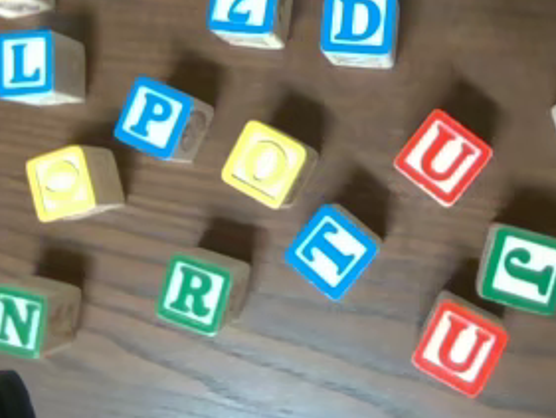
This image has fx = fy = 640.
Q1. How wide must the gripper open to fit around the yellowish cube located at (270,165)? No need to be exact.
A1. About 3 centimetres

